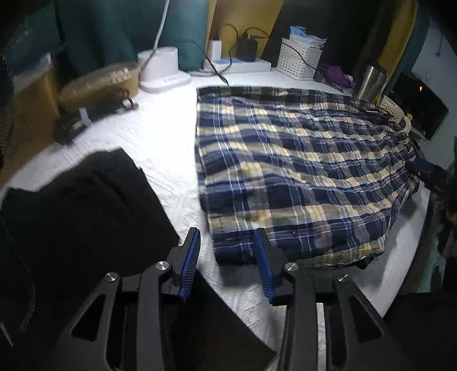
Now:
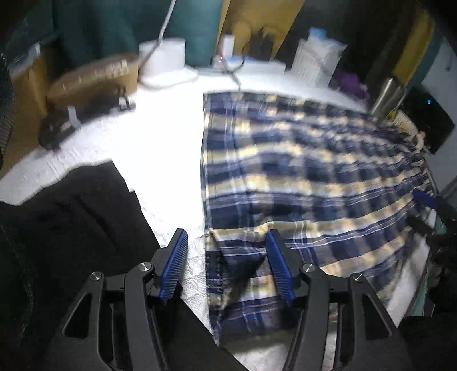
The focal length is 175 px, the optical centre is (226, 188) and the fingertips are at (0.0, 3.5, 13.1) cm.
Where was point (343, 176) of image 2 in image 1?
[321, 148]
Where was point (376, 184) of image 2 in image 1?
[355, 155]
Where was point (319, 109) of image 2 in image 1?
[301, 96]
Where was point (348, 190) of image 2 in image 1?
[326, 160]
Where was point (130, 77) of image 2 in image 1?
[132, 81]
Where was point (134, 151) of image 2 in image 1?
[141, 140]
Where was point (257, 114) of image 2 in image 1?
[244, 105]
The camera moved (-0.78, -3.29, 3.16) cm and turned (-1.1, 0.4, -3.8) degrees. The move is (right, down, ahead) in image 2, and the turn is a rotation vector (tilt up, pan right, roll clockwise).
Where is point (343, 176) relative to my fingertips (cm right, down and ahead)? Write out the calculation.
Match in image 1: (321, 148)
Lens distortion: too large to triangulate
Depth by eye ≈ 17.3 cm
Right of the camera ≈ 13.9 cm
Down from the camera ≈ -1.3 cm
From the fingertips = (right, down, depth) - fingertips = (13.9, -1.3, 17.3) - (0.0, 3.5, 13.1) = (13.9, -4.8, 4.2) cm
Would the fingertips close on that exact spot? no
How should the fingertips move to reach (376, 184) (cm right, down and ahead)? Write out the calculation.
Match in image 1: (355, 155)
Lens distortion: too large to triangulate
Depth by eye ≈ 17.5 cm
Right of the camera ≈ 20.6 cm
Down from the camera ≈ -0.5 cm
From the fingertips = (right, down, depth) - fingertips = (20.6, -0.5, 17.5) - (0.0, 3.5, 13.1) = (20.6, -4.0, 4.4) cm
Would the fingertips close on that exact spot? no
